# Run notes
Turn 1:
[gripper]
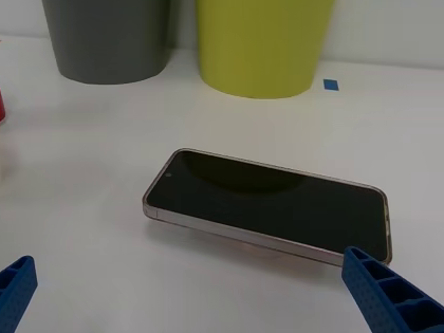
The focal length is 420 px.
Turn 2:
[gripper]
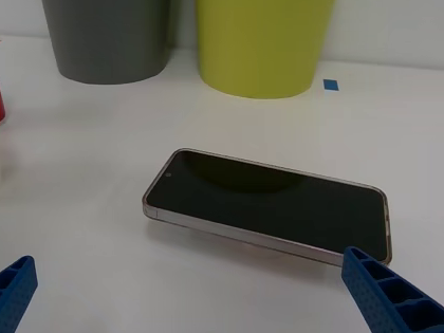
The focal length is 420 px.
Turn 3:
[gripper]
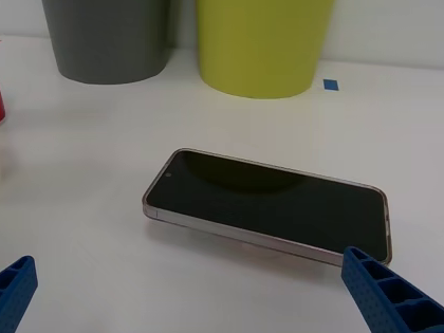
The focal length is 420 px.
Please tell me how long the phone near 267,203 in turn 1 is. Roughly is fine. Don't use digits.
Sixteen centimetres
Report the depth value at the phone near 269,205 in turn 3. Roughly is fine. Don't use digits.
Twenty-eight centimetres
